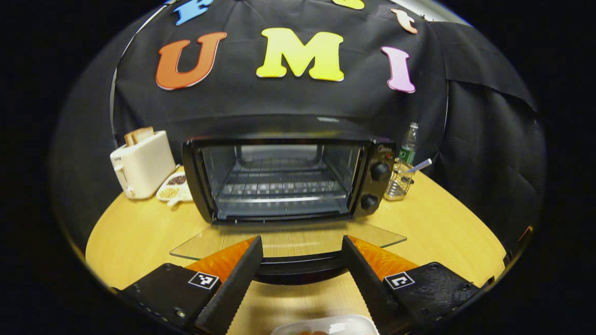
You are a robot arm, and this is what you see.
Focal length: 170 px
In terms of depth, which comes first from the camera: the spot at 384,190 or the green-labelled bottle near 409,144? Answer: the spot at 384,190
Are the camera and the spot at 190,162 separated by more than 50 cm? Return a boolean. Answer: false
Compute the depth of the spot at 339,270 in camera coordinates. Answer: 12.0 cm
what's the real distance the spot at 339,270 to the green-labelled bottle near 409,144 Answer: 51.0 cm
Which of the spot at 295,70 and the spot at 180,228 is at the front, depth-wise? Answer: the spot at 180,228
